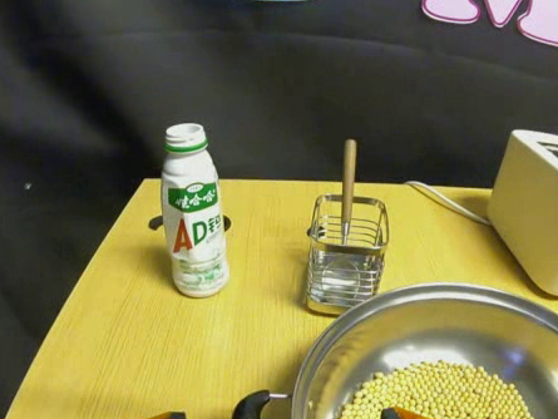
Question: To place the pot @ [459, 404] at the bottle @ [193, 216], which direction across the image would it travel, left or right?
Answer: left

Question: Is the bottle @ [193, 216] wider than a width of 3 centimeters?
Answer: yes

Question: Toward the bottle @ [193, 216], does the pot @ [459, 404] need to move up or down in the image?
Answer: up

